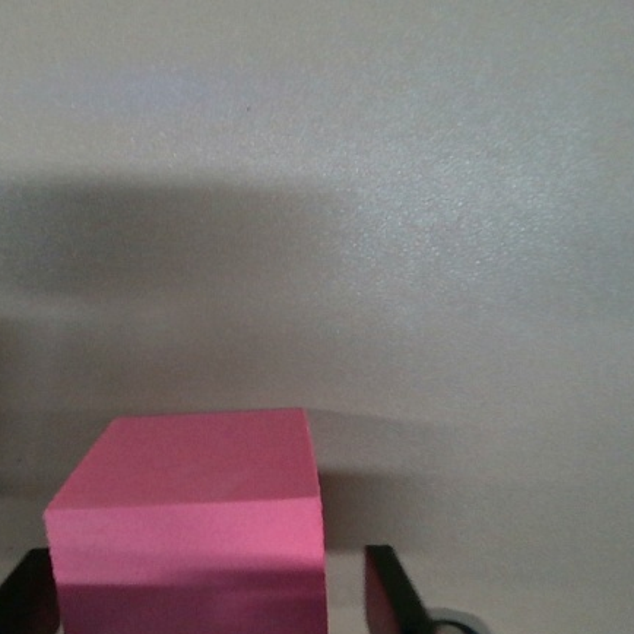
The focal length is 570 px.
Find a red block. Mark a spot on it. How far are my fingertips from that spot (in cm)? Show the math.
Where the fingertips would meet: at (213, 558), depth ≈ 16.4 cm
Red block: at (183, 526), depth ≈ 12.1 cm
Forward = object depth − fingertip depth = 12.1 − 16.4 = -4.3 cm
Right of the fingertips ≈ -0.3 cm
Down from the fingertips ≈ -2.3 cm
Distance = √(forward² + right² + down²) = √((-4.3)² + (-0.3)² + (-2.3)²) = 4.9 cm
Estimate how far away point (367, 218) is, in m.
0.162
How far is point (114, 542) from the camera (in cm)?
12.2
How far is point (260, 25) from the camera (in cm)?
15.2
